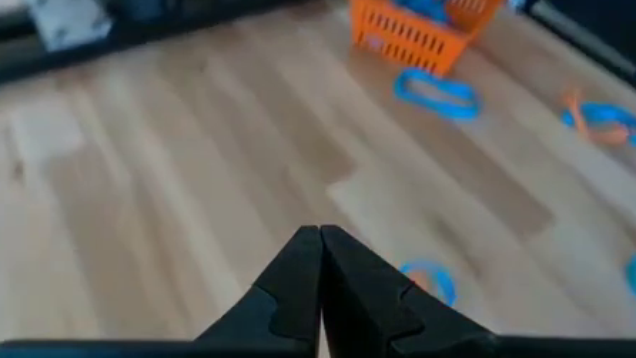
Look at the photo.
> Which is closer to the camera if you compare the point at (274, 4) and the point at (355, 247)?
Out of the point at (274, 4) and the point at (355, 247), closest to the camera is the point at (355, 247).
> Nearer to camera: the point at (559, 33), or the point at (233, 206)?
Comparing the point at (559, 33) and the point at (233, 206), the smaller distance from the camera belongs to the point at (233, 206).
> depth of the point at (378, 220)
The point at (378, 220) sits 0.315 m from the camera.
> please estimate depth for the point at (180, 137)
The distance from the camera to the point at (180, 137) is 0.336 m.
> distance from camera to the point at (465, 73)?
The point at (465, 73) appears at a camera distance of 0.425 m.
